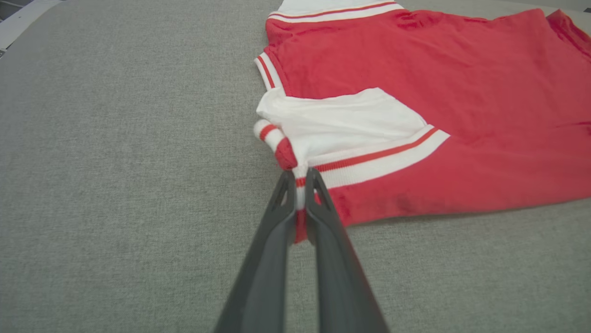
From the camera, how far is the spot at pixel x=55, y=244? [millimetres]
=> 137 mm
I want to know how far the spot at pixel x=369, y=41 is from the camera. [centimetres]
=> 23.2 cm
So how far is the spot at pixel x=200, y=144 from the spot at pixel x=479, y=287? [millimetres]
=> 216 mm
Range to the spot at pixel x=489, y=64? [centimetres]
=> 23.9 cm
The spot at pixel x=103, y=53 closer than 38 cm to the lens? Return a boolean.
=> true
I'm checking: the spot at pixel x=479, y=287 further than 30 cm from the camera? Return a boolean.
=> false
